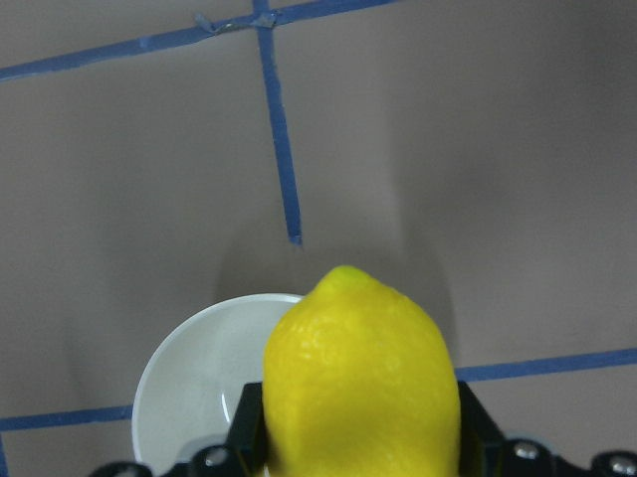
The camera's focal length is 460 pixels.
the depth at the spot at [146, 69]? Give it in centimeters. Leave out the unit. 28.2
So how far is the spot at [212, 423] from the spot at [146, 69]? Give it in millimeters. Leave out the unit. 218
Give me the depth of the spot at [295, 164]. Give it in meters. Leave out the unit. 0.279
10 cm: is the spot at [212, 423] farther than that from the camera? yes
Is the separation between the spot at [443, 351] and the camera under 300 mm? yes
